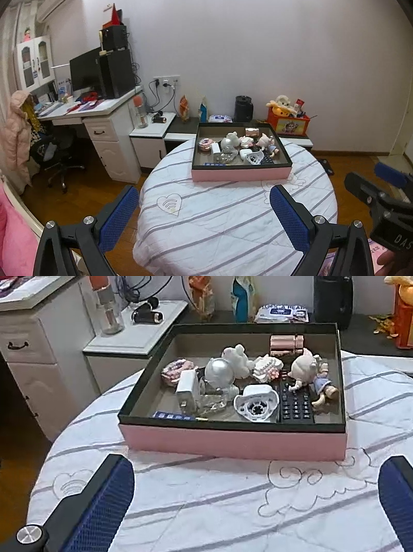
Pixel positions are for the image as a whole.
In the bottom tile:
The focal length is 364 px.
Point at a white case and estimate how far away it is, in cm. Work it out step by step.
Location: (256, 405)
Opposite edges: (232, 403), (278, 403)
Size in pixels = 278 - 232 = 46 px
Physical size ≈ 5.7 cm
Depth = focal length · physical size / size in pixels = 364 · 5.7 / 46 = 45.1 cm
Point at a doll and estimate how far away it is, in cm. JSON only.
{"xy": [308, 371], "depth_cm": 49.1}
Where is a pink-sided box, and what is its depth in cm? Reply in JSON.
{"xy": [232, 443], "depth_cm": 42.3}
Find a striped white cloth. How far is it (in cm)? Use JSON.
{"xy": [249, 550], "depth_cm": 33.0}
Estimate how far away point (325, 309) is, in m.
1.24
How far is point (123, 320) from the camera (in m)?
1.39
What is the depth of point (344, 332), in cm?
125.2
